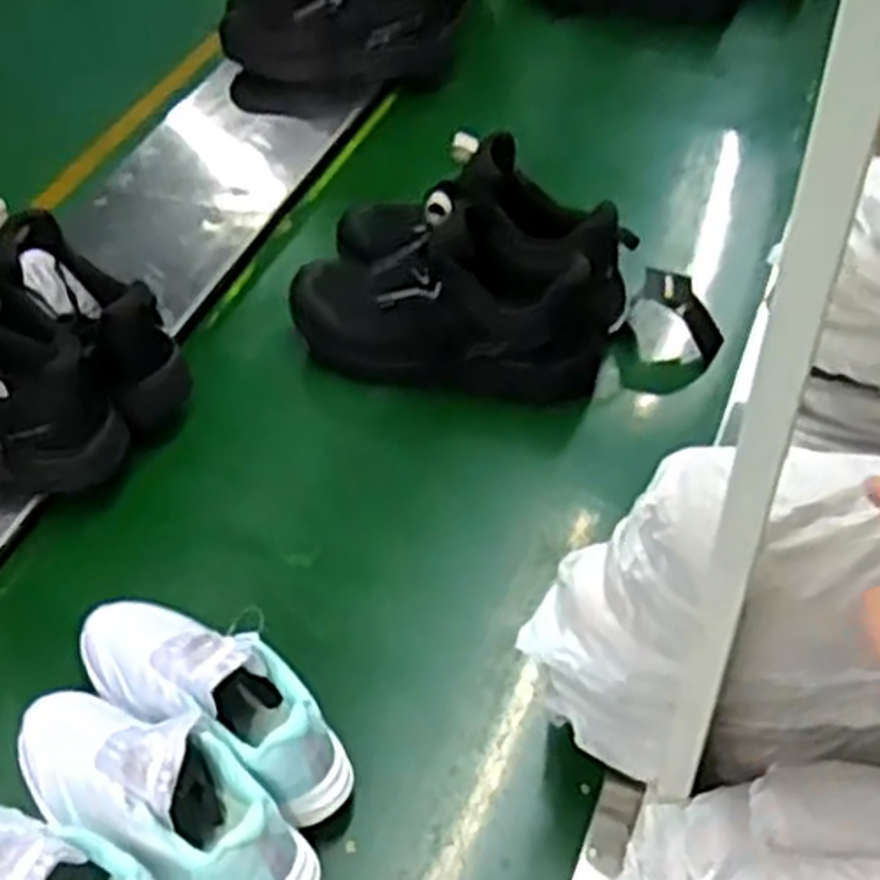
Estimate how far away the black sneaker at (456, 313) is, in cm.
106.3
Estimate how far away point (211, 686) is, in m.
0.77
